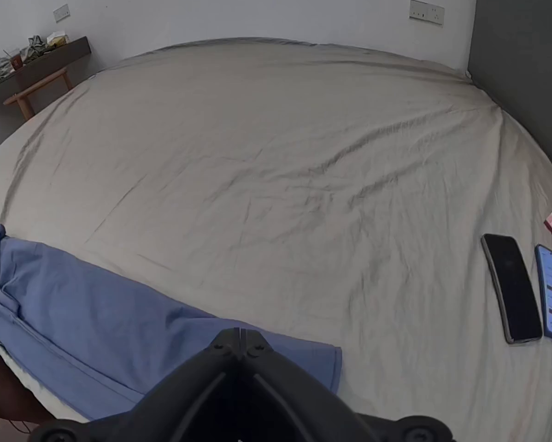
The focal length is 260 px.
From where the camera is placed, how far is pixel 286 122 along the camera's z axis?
51.1 cm

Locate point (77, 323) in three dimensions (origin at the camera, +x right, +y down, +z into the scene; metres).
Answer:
(-0.214, 0.115, 0.216)

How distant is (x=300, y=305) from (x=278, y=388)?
20.1 cm

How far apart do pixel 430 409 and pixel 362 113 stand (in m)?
0.557

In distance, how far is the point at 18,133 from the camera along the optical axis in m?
0.651

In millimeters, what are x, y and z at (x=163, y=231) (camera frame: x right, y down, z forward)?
(-148, 13, 324)

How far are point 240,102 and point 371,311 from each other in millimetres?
544

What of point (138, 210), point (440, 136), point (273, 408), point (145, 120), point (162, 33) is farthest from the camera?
point (162, 33)

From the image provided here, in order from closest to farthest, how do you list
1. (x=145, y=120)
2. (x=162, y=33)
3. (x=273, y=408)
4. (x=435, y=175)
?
(x=273, y=408) → (x=435, y=175) → (x=145, y=120) → (x=162, y=33)

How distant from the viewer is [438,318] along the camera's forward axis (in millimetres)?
244

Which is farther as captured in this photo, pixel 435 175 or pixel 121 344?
pixel 435 175

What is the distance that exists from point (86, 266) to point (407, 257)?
395mm

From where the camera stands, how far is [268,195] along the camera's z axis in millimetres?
368

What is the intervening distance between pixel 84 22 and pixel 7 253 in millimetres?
1795

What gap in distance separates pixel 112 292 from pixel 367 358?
0.273 m

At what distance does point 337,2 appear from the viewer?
0.935 metres

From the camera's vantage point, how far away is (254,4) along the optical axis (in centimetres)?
100.5

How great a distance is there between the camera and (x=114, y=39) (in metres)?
1.179

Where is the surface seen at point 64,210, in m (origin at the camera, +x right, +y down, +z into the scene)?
(-0.364, -0.019, 0.354)

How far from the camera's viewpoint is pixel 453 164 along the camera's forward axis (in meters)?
0.428

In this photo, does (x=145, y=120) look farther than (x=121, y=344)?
Yes

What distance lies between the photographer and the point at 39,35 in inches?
42.53

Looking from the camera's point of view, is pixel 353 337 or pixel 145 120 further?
pixel 145 120
